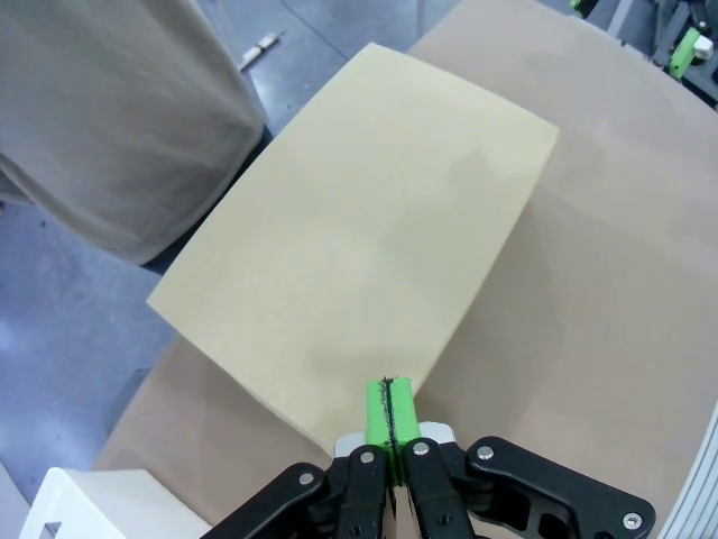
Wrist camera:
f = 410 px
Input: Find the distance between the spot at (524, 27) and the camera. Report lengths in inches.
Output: The depth of the spot at (524, 27) is 21 in.
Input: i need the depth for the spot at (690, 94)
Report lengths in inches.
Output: The distance between the lens and the spot at (690, 94) is 19 in.
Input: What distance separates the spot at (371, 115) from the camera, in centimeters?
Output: Along the camera's viewing axis, the spot at (371, 115) is 35 cm out.
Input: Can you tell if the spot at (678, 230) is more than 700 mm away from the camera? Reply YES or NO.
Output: NO
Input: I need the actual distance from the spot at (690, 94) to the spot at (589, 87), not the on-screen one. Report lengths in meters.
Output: The distance from the spot at (690, 94) to the spot at (589, 87) is 0.24 m.
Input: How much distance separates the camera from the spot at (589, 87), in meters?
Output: Measured from the camera, the spot at (589, 87) is 0.50 m away.
